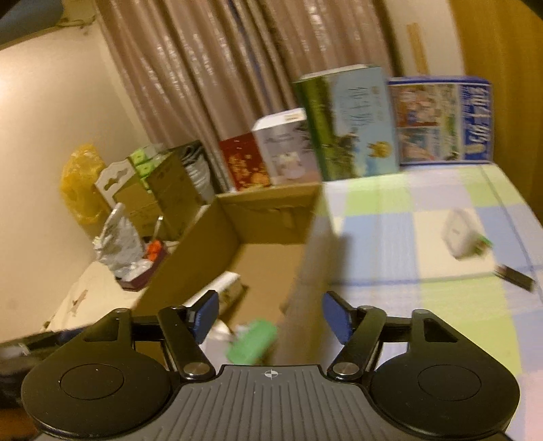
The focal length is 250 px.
**Question:** Is the point at (141, 249) nearer than 57cm to the camera or not?
**Answer:** no

**Question:** distance camera the point at (292, 294)
**Answer:** approx. 24.6cm

**Question:** i need the depth for the point at (387, 230)
**Answer:** approx. 45.3cm

